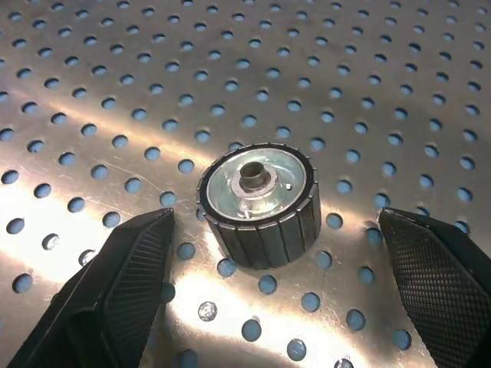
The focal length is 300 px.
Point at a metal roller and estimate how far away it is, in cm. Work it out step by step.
Location: (258, 193)
Edges: (238, 149), (294, 260)
Span in the image = √((294 − 238)² + (260 − 149)²) = 124 px
Real span ≈ 4.1 cm
Distance = focal length × real span ÷ span in the image = 300 × 4.1 ÷ 124 = 9.9 cm
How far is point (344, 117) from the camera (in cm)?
13.6
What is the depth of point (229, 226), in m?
0.089
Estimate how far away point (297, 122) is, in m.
0.135
